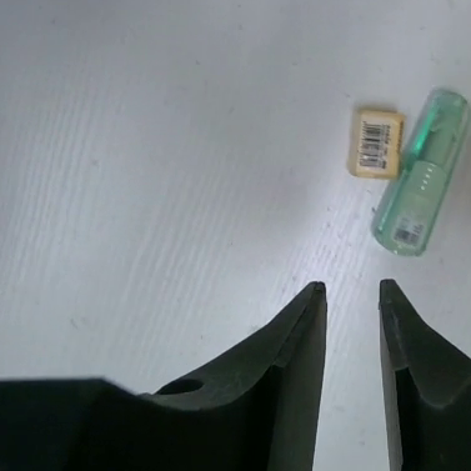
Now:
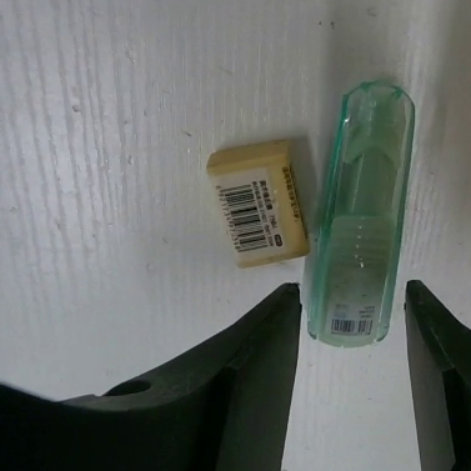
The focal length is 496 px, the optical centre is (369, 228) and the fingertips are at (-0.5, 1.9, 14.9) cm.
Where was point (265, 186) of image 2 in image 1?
[388, 129]
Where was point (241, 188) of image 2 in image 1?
[375, 126]
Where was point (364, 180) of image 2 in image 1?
[437, 144]
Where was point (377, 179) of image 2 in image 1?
[444, 145]
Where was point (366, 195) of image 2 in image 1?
[436, 153]
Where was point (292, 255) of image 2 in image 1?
[388, 176]
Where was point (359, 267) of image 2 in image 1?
[422, 195]
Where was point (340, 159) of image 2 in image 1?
[428, 127]
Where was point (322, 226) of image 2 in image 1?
[407, 167]
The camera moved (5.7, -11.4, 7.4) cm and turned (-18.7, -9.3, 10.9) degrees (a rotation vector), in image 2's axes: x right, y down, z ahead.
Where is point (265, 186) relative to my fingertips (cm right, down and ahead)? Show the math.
Match in image 1: (388, 129)
Lens distortion: small
With the camera's turn undone = (388, 129) rotated by (18.7, 9.3, -10.9) degrees = (439, -72)
Disparity in y = -72 − 186 = -258 px
Pixels from centre = -72 − 228 = -300 px
Depth = (focal length × move down − pixels from centre × move ahead) ÷ disparity = (496 × (-11.4) − (-300) × 7.4) ÷ (-258) = (-5654.4 − (-2220)) ÷ (-258) = -3434.4 ÷ (-258) = 13.3 cm
Right of the camera = (x − centre x) × depth ÷ focal length = (265 − 369) × 13.3 ÷ 496 = -2.8 cm
Down from the camera = (y − centre y) × depth ÷ focal length = (186 − 228) × 13.3 ÷ 496 = -1.1 cm
Offset = (right, down, depth) − fingertips = (-2.8, -1.1, 13.3) − (-0.5, 1.9, 14.9) = (-2.3, -3.0, -1.6) cm
Between the fingers? no
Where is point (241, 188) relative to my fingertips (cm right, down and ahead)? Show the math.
Match in image 1: (375, 126)
Lens distortion: small
With the camera's turn undone = (375, 126) rotated by (18.7, 9.3, -10.9) degrees = (423, -72)
Disparity in y = -72 − 188 = -260 px
Pixels from centre = -72 − 228 = -300 px
Depth = (focal length × move down − pixels from centre × move ahead) ÷ disparity = (496 × (-11.4) − (-300) × 7.4) ÷ (-260) = (-5654.4 − (-2220)) ÷ (-260) = -3434.4 ÷ (-260) = 13.2 cm
Right of the camera = (x − centre x) × depth ÷ focal length = (241 − 369) × 13.2 ÷ 496 = -3.4 cm
Down from the camera = (y − centre y) × depth ÷ focal length = (188 − 228) × 13.2 ÷ 496 = -1.1 cm
Offset = (right, down, depth) − fingertips = (-3.4, -1.1, 13.2) − (-0.5, 1.9, 14.9) = (-2.9, -3.0, -1.7) cm
Between the fingers? no
